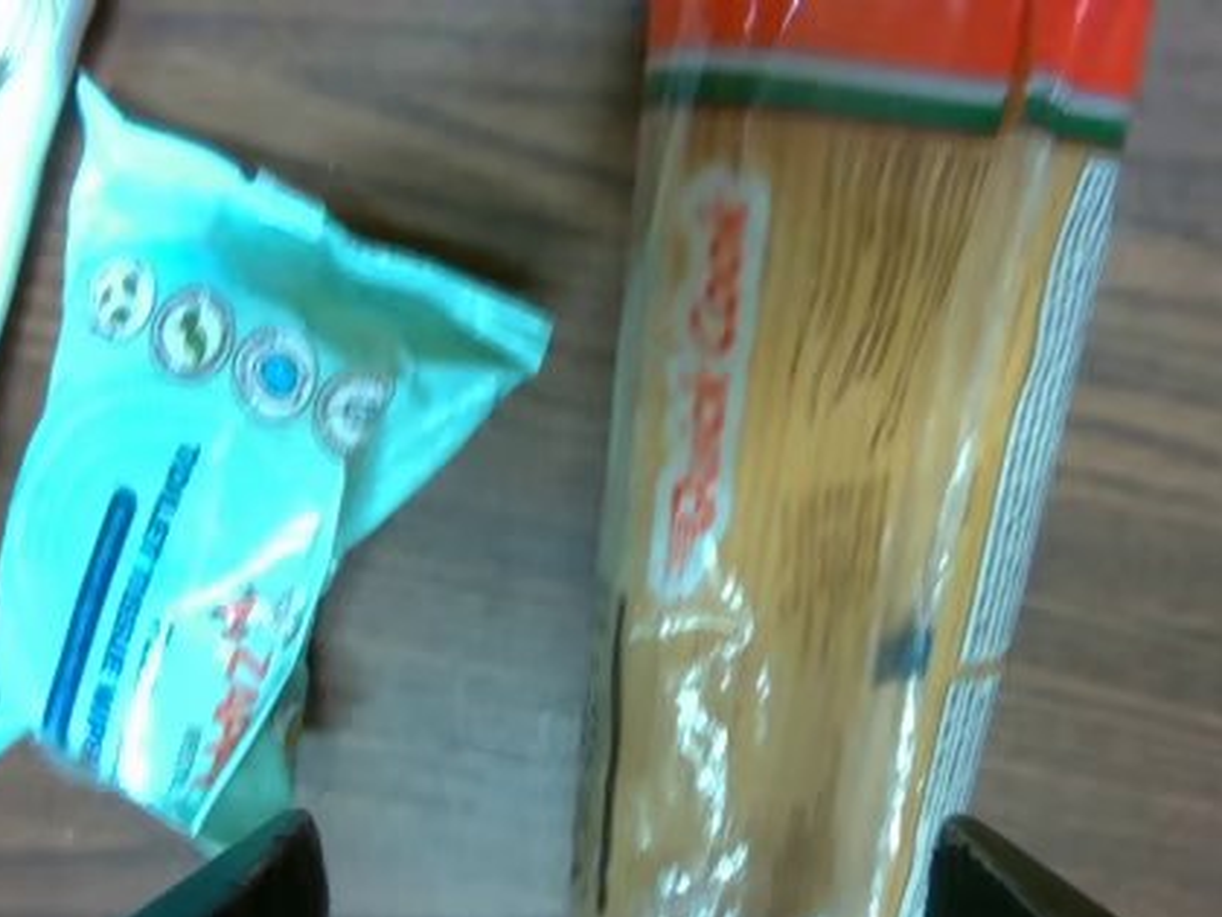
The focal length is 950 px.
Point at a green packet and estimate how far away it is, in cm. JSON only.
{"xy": [292, 362], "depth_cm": 14.3}
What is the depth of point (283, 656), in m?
0.158
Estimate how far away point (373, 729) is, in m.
0.199
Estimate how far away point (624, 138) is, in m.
0.158
